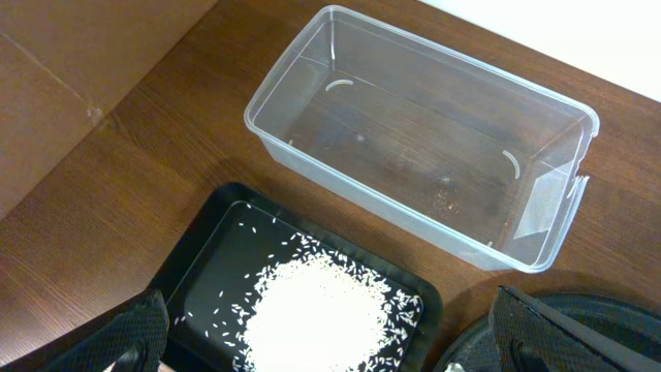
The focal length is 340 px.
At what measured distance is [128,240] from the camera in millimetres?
397

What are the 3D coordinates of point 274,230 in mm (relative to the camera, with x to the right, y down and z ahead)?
(-67, 51, 395)

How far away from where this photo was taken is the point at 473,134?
433mm

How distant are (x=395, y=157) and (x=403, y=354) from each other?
0.742ft

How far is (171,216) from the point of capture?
1.332 ft

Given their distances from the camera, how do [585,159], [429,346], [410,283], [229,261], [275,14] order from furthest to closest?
[275,14] → [585,159] → [229,261] → [410,283] → [429,346]

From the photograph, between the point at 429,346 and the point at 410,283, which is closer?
the point at 429,346

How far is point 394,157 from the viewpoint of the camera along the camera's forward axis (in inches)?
16.76

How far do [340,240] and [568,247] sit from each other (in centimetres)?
26.3

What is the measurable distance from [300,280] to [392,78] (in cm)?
27.9

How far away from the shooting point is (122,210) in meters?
0.410

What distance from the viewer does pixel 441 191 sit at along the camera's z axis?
40.8 centimetres

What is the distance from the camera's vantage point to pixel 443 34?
0.498 m

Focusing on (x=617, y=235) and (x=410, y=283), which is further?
(x=617, y=235)

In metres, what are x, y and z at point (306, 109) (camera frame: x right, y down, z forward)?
(-0.034, -0.106, 0.455)

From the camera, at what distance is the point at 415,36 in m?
0.368

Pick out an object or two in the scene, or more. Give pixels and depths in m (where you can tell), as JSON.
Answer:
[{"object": "clear tub", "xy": [413, 135]}, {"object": "shallow black tray", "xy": [212, 233], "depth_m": 0.395}]

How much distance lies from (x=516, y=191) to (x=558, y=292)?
0.394 feet
